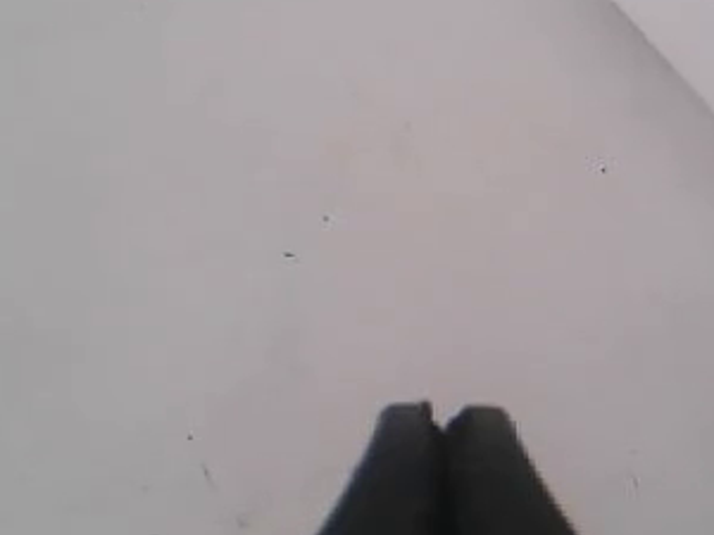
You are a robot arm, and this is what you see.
Report the depth value at point (596, 274). The depth is 29.8 cm.
How far away does point (146, 393) sit from the point where this was shot? About 30.7 cm.
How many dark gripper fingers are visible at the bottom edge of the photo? Two dark gripper fingers are visible.
For this photo, is point (669, 307) or the white worktop at pixel (32, 257) closer to the camera? It's point (669, 307).
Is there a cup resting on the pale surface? No, there is no cup on the surface.
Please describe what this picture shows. The picture shows a plain, pale grey surface marked with a few small dark specks, with the blurry dark fingers of a gripper at the bottom and a lighter area in the upper right corner.
